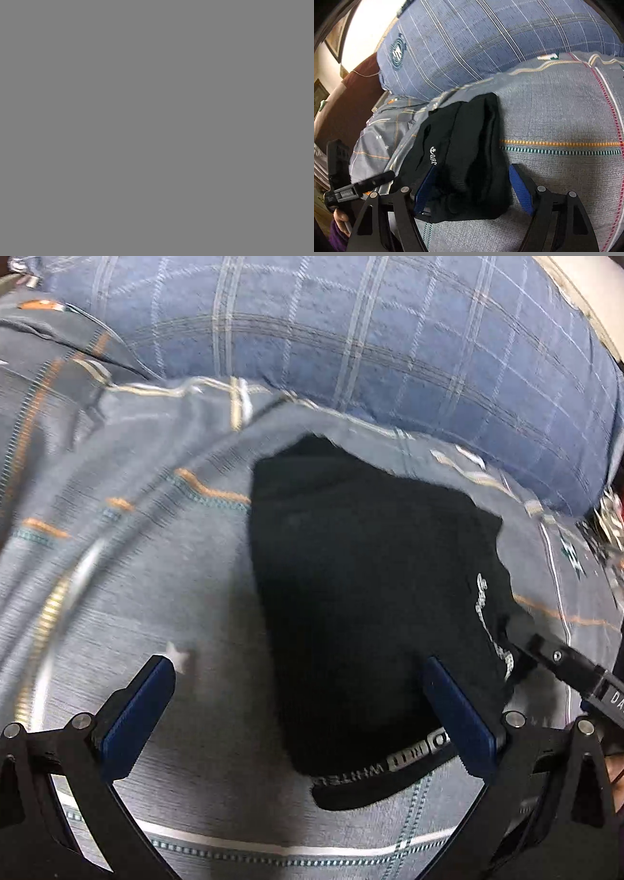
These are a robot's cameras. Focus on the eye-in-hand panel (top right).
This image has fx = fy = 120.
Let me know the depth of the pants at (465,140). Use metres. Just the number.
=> 0.129
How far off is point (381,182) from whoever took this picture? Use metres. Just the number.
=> 0.124
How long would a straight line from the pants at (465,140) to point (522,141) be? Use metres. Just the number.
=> 0.067
